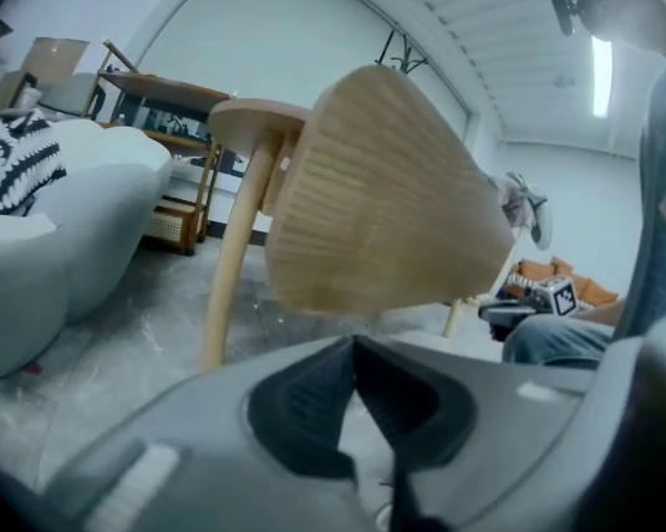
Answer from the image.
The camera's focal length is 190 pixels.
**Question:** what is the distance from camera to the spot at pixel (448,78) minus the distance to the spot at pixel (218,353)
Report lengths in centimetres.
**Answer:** 115.0 centimeters

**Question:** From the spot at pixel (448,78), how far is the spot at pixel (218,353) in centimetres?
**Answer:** 315.9 centimeters

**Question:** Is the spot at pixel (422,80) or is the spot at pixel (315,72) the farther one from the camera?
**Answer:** the spot at pixel (422,80)

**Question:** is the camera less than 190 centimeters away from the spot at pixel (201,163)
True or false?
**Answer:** true

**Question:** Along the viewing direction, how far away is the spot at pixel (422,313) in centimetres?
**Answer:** 91.3 centimeters

